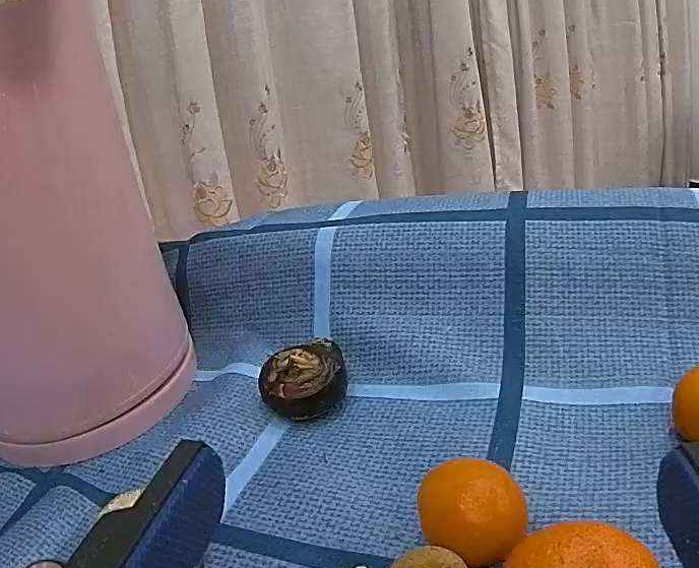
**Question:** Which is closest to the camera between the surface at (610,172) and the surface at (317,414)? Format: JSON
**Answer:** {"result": "surface at (317,414)"}

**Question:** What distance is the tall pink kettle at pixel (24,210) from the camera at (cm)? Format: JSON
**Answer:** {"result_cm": 25.1}

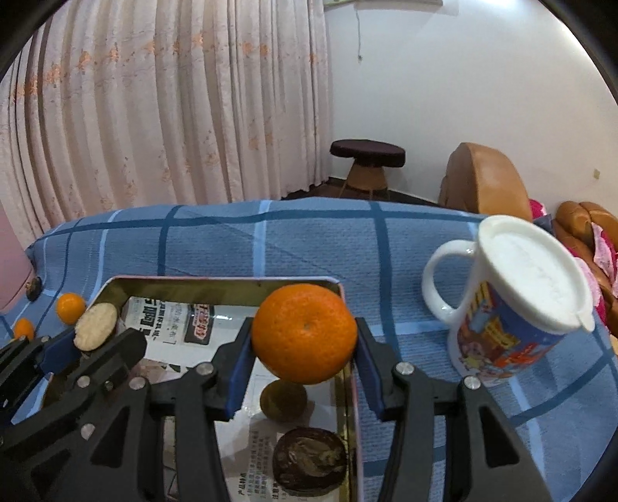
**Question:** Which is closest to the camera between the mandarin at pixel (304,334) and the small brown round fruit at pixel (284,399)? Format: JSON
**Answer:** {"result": "mandarin"}

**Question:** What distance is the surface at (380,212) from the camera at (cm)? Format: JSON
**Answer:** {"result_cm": 20.5}

